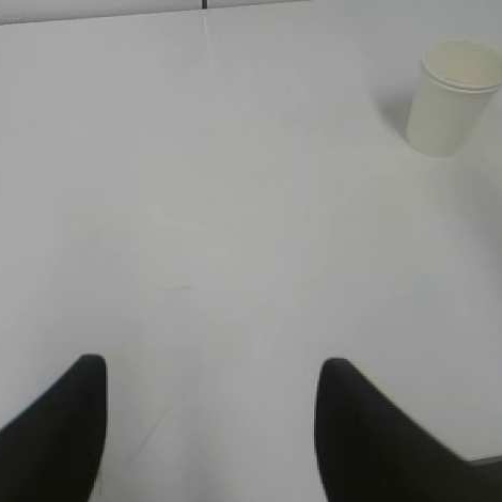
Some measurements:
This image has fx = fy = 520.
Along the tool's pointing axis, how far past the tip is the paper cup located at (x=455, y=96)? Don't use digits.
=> Thirty-six centimetres.
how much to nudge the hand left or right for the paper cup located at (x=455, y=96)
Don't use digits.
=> Right by twenty centimetres.
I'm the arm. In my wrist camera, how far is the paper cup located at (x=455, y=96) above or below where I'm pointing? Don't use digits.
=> Up by two centimetres.
